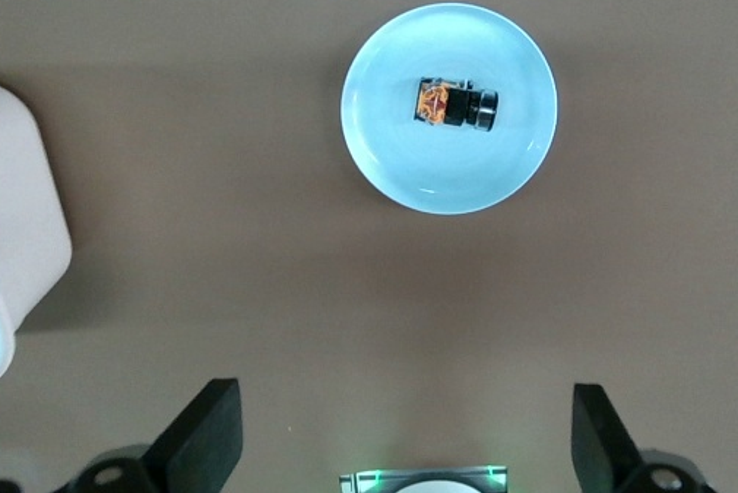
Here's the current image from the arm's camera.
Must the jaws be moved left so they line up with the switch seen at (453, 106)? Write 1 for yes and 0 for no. 0
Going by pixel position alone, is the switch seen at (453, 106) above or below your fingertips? above
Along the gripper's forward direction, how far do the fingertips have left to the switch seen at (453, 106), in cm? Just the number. 32.1
